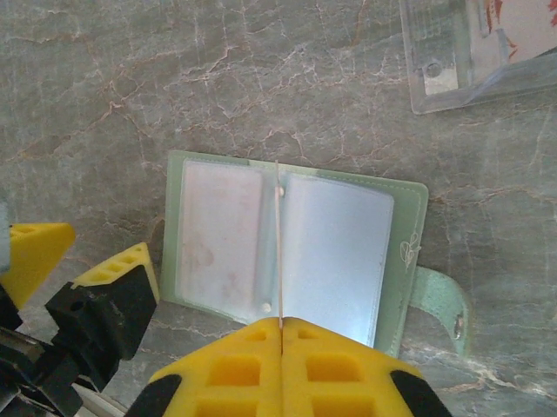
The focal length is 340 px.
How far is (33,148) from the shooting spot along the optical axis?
11.76 inches

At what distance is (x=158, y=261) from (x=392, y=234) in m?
0.17

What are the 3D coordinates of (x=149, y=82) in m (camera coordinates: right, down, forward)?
(-0.092, -0.086, 0.235)

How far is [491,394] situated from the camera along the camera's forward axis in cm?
16.4

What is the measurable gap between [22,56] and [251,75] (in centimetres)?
23.2

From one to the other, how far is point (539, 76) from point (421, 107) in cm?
4.7

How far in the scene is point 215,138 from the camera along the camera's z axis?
0.22 meters

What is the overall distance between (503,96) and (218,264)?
181 mm

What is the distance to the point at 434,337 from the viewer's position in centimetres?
17.2

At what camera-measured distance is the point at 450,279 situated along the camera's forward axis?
0.547 feet

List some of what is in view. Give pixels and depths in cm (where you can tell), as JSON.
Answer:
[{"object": "clear plastic case", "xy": [444, 52]}, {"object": "sage-green card holder", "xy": [218, 243], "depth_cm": 22.2}, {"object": "open card holder", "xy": [416, 217], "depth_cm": 17.1}]

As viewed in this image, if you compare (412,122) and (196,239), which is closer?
(412,122)

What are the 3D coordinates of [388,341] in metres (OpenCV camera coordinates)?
(0.057, 0.074, 0.182)

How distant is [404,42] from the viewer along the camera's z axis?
0.17 metres

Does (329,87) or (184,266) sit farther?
(184,266)

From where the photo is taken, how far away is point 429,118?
16.4 cm

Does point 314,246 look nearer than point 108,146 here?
Yes

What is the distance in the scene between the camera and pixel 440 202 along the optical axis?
6.51 inches
